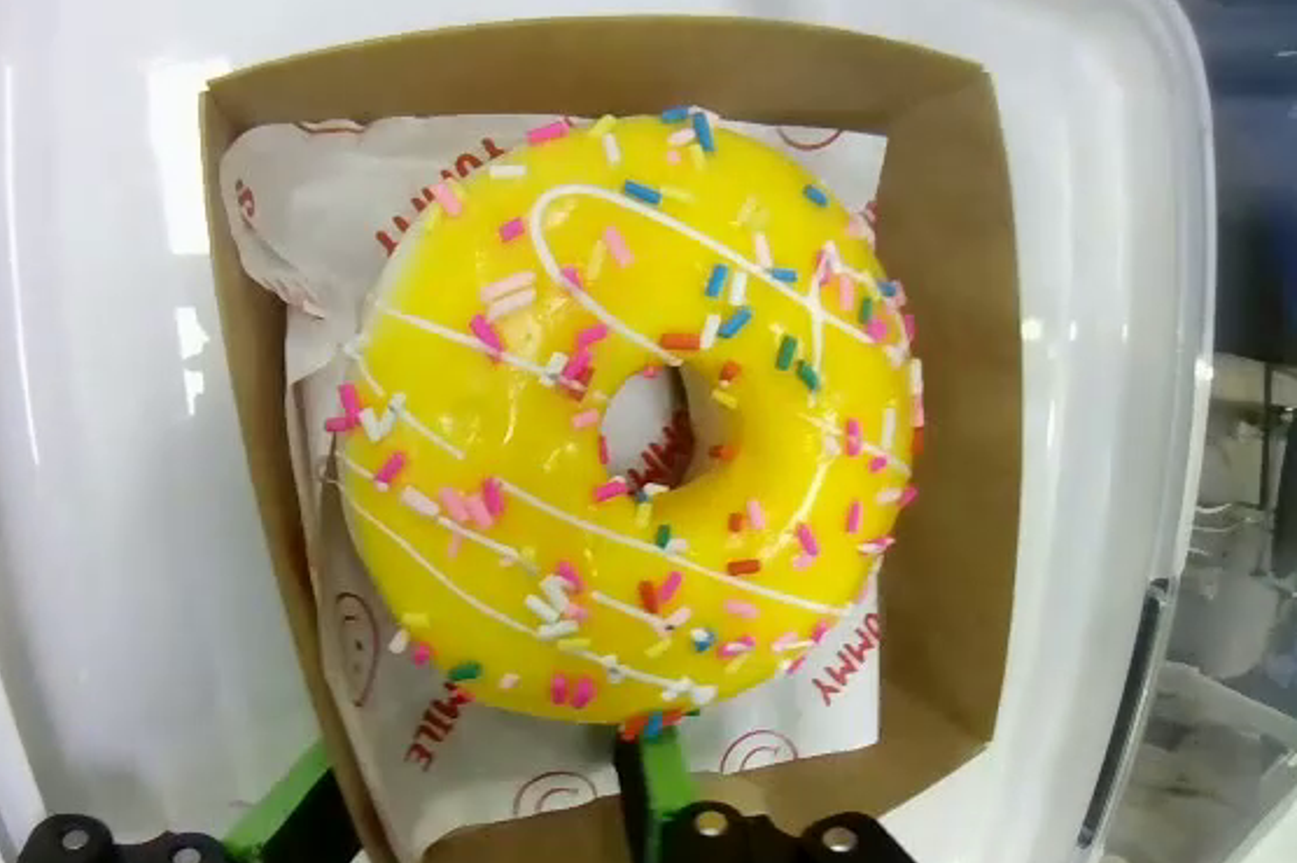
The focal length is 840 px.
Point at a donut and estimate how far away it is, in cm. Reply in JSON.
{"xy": [575, 591], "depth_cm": 11.0}
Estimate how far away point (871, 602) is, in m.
0.164
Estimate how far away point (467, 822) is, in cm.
14.5
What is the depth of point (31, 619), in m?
0.115
